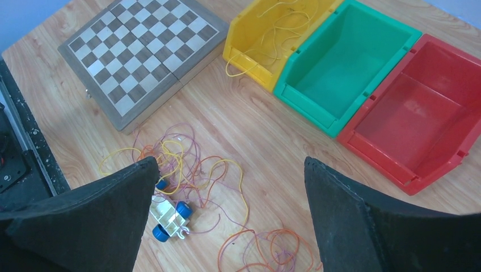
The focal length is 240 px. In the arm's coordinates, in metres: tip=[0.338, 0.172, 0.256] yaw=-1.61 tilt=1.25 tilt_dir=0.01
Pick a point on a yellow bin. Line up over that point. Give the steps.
Yellow bin: pixel (276, 24)
Going straight down, the gripper lands at: (259, 203)
Gap right in the picture ≈ 0.044 m
Gap up in the picture ≈ 0.335 m
Picture right, in the arm's axes = (cos(yaw), sin(yaw)) = (cos(-1.61), sin(-1.61)) = (-0.039, -0.999)
Picture up, in the arm's axes = (-sin(yaw), cos(yaw)) = (0.999, -0.039)
Move = gap right × picture right + gap up × picture up = 0.044 × (-0.039, -0.999) + 0.335 × (0.999, -0.039) = (0.333, -0.057) m
Target = tip + move = (0.338, 0.172) + (0.333, -0.057) = (0.671, 0.115) m
Distance to move = √(0.333² + (-0.057)²) = 0.338 m
Lined up before the move (within 0.02 m)? 0.338 ≥ 0.02, so no
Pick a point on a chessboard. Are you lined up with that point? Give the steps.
Chessboard: pixel (147, 43)
Going straight down, the gripper lands at: (259, 203)
Gap right in the picture ≈ -0.215 m
Gap up in the picture ≈ 0.313 m
Picture right, in the arm's axes = (cos(yaw), sin(yaw)) = (cos(-1.61), sin(-1.61)) = (-0.039, -0.999)
Picture up, in the arm's axes = (-sin(yaw), cos(yaw)) = (0.999, -0.039)
Move = gap right × picture right + gap up × picture up = -0.215 × (-0.039, -0.999) + 0.313 × (0.999, -0.039) = (0.321, 0.203) m
Target = tip + move = (0.338, 0.172) + (0.321, 0.203) = (0.659, 0.375) m
Distance to move = √(0.321² + 0.203²) = 0.380 m
Lined up (within 0.02 m)? 0.380 ≥ 0.02, so no
